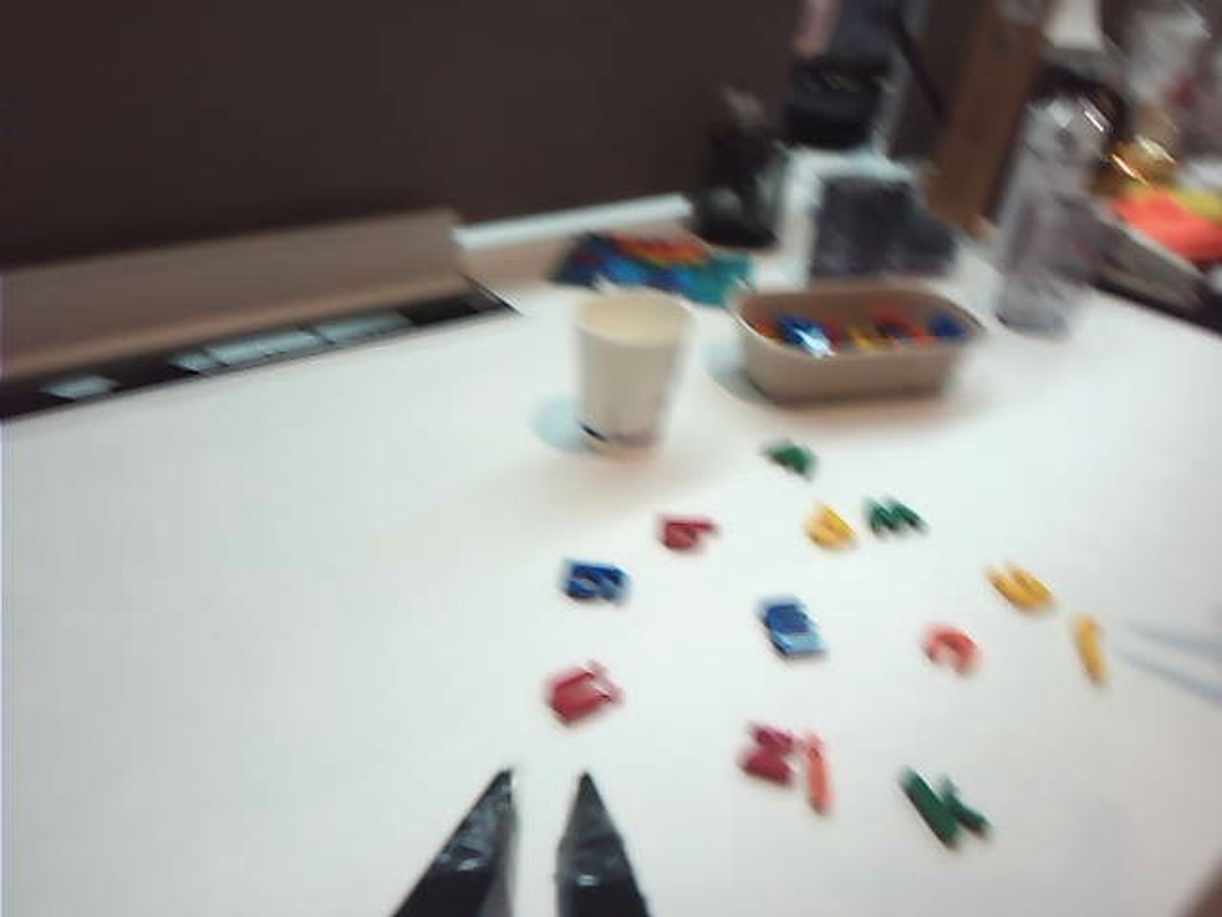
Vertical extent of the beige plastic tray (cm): 4
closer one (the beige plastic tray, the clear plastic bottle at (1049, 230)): beige plastic tray
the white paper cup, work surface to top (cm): 8
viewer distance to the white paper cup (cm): 48
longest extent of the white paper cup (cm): 10
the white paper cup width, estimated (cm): 5
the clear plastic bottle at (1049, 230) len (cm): 19
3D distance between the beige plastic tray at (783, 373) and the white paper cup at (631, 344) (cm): 15
